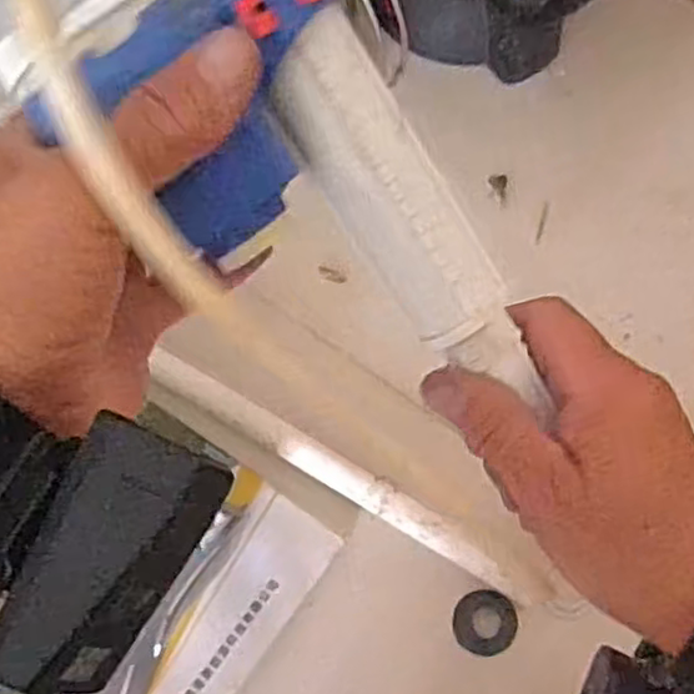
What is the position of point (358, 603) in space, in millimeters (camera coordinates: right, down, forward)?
(8, 170, 530)

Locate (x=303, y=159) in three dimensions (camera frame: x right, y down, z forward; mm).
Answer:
(-13, -55, 265)

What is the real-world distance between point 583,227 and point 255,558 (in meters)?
0.348

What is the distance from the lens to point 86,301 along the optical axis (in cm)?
21.1

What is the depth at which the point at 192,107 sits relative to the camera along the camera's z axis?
0.725 feet

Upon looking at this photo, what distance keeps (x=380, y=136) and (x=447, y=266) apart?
4.3 cm

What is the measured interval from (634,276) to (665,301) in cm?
3.0

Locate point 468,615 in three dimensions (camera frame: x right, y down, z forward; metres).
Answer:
(0.081, 0.179, 0.529)

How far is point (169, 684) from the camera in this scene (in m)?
0.495

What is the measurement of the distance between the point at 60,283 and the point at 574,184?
1.718 ft

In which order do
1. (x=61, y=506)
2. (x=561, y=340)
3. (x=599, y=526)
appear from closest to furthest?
(x=61, y=506), (x=599, y=526), (x=561, y=340)

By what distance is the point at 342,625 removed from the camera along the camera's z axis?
20.70 inches

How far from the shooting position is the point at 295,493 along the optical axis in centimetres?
53.8

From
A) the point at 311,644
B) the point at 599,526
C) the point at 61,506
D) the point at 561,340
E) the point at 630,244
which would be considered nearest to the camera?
the point at 61,506

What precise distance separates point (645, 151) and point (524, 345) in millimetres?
451

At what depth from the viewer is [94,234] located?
0.684ft

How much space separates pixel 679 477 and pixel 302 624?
1.077ft

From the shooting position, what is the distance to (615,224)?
2.119 feet

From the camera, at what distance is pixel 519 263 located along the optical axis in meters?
0.627

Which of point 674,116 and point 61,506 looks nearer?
point 61,506

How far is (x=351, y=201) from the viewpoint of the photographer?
10.47 inches

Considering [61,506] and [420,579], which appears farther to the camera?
[420,579]

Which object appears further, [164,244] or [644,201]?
[644,201]
